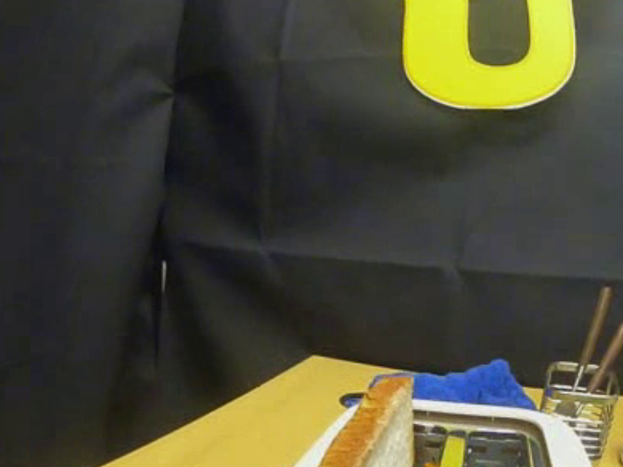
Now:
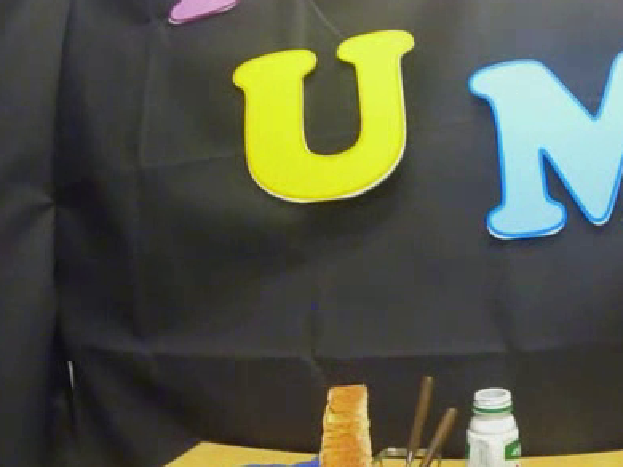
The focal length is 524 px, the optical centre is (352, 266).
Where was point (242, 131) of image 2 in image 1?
[399, 35]
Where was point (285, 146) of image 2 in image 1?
[447, 52]
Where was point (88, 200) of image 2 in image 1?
[215, 94]
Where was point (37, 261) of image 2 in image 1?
[148, 153]
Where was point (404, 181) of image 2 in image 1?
[567, 103]
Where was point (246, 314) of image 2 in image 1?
[387, 221]
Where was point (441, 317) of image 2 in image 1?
[596, 242]
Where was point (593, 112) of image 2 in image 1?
out of view
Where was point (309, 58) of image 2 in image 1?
out of view
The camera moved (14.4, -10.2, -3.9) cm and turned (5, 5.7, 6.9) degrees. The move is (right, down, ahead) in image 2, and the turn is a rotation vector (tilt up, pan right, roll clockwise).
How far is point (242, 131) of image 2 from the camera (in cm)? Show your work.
In image 1: (399, 35)
Lens distortion: too large to triangulate
Estimated depth ≈ 87.7 cm
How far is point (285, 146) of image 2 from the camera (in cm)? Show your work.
In image 1: (447, 52)
Lens distortion: too large to triangulate
Estimated depth ≈ 85.3 cm
